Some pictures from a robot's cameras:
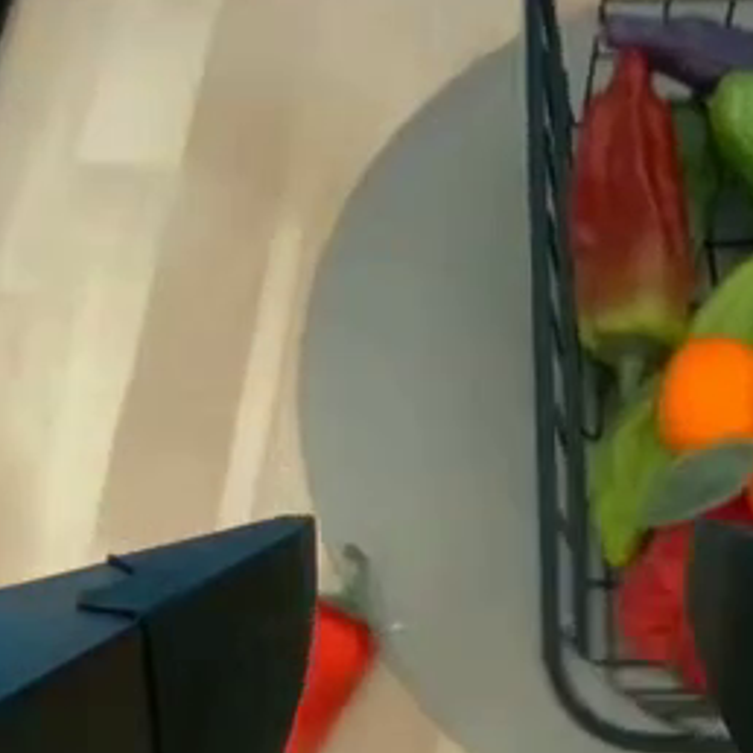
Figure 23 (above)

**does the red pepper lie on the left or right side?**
right

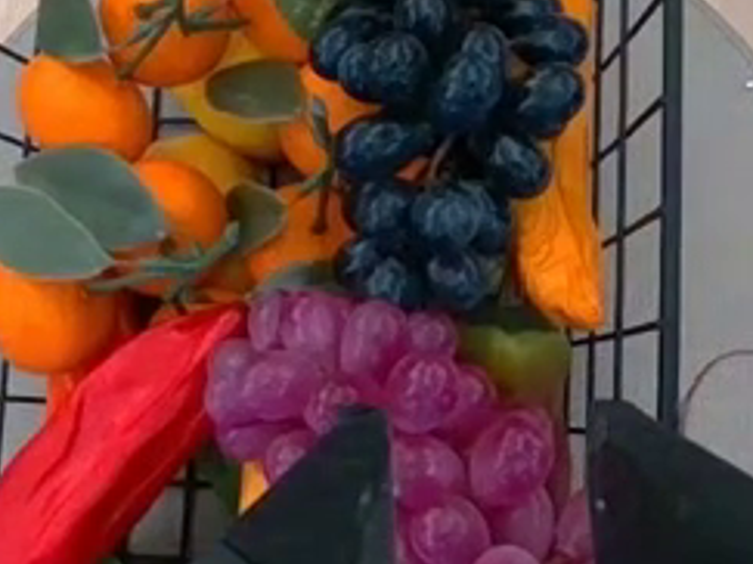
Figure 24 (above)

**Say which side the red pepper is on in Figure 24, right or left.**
left

